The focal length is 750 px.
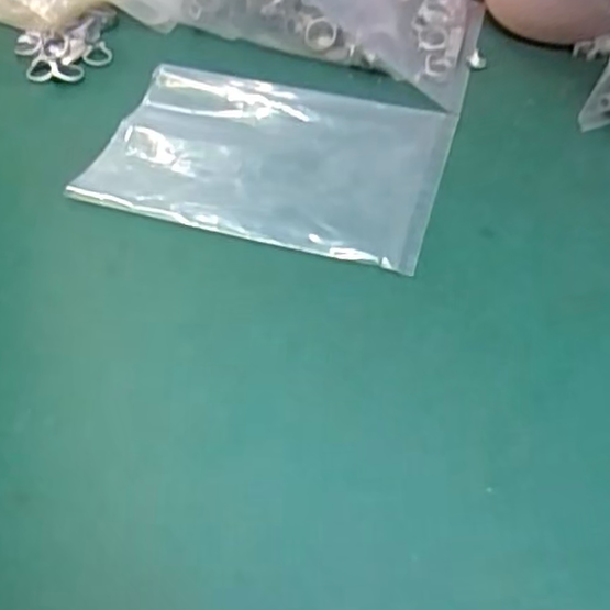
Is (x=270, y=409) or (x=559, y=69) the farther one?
(x=559, y=69)

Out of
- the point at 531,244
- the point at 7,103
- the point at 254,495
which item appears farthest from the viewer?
the point at 7,103

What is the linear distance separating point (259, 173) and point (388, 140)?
0.256 ft

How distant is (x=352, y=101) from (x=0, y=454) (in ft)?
1.01

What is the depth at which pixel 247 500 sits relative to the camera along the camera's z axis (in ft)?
0.98

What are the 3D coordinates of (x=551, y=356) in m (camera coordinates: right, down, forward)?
(0.109, 0.024, 0.357)

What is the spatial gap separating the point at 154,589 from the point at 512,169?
30.3 centimetres

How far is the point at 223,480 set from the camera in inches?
12.04

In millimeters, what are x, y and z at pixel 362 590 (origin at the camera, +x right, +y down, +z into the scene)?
(20, 104, 273)

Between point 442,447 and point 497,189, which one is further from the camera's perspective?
point 497,189

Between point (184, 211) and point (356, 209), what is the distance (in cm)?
9.4

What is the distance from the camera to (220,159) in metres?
0.44

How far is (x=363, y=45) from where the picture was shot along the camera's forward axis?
513 mm

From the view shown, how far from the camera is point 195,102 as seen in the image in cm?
48.6

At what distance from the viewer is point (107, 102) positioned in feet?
1.61

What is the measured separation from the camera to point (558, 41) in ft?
1.73

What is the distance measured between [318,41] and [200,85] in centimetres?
8.9

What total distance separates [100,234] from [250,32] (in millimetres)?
224

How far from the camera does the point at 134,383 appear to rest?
13.30 inches

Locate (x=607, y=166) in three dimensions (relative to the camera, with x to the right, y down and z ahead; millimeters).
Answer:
(167, -77, 457)

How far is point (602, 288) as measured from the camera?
0.39 metres

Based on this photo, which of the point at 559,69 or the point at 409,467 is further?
the point at 559,69

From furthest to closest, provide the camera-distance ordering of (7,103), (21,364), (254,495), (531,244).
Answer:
(7,103) > (531,244) > (21,364) > (254,495)
